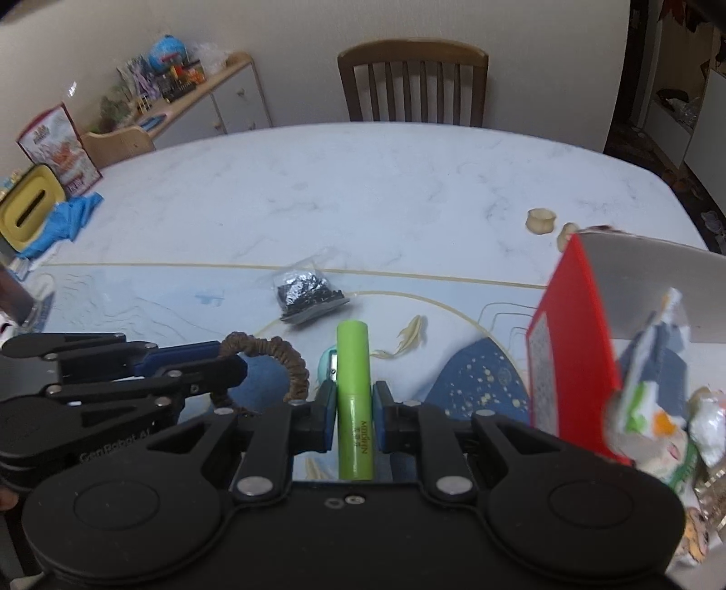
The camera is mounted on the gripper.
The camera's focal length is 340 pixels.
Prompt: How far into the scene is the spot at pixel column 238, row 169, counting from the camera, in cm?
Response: About 44.2 cm.

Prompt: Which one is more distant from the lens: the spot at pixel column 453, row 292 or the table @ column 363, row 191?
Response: The table @ column 363, row 191.

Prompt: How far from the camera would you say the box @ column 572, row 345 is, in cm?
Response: About 15.3 cm.

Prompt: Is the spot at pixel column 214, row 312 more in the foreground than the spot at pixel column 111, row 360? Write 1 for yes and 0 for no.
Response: 0

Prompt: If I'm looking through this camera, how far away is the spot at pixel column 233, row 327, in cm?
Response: About 28.4 cm.

